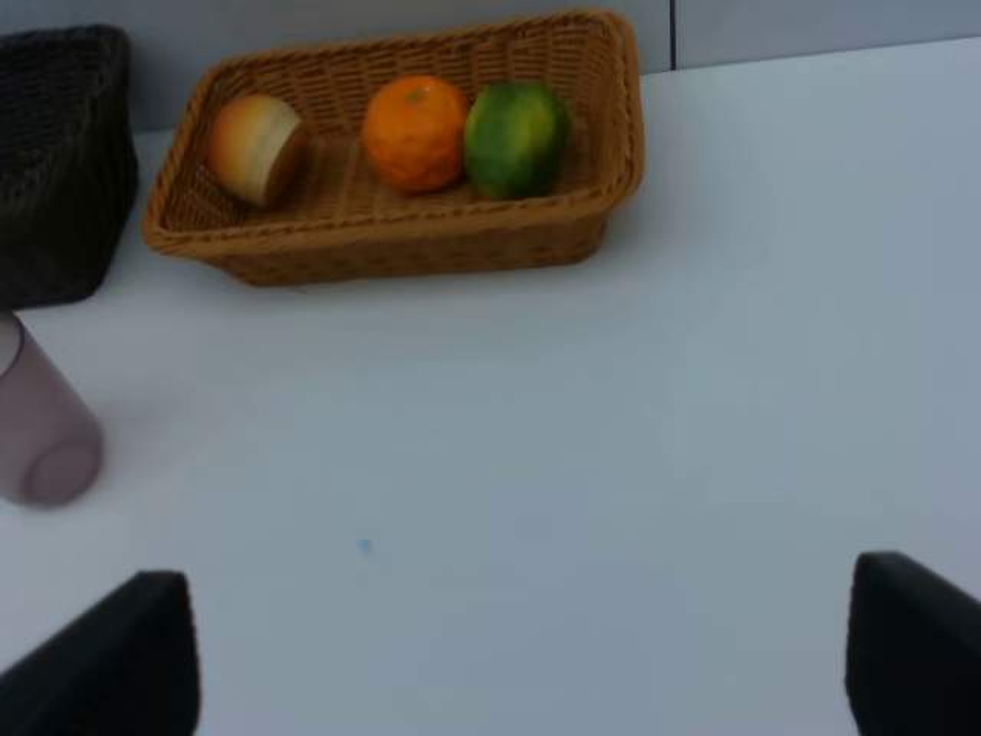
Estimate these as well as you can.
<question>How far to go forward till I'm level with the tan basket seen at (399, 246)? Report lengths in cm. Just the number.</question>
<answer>43.6</answer>
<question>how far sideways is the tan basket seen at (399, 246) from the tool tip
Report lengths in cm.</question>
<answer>left: 5.6</answer>
